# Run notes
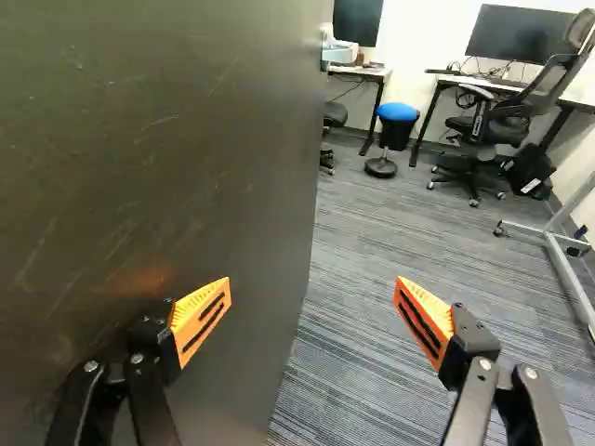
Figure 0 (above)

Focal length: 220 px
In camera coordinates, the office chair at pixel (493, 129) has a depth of 1.5 m.
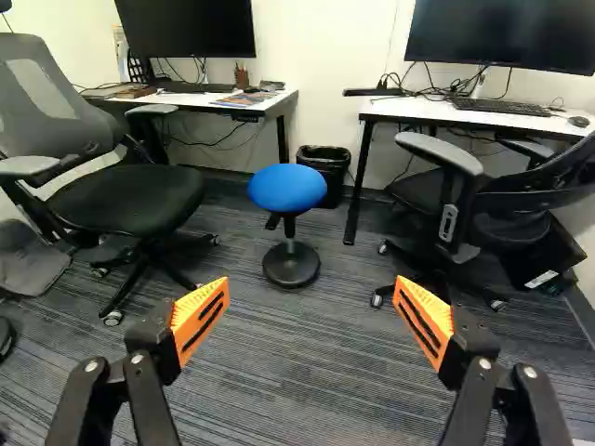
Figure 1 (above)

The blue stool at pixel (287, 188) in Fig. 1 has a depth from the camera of 0.8 m.
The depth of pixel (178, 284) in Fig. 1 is 1.2 m.
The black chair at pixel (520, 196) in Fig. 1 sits 0.6 m from the camera.
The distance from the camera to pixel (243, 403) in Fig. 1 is 0.8 m.
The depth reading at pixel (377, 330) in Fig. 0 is 1.0 m.
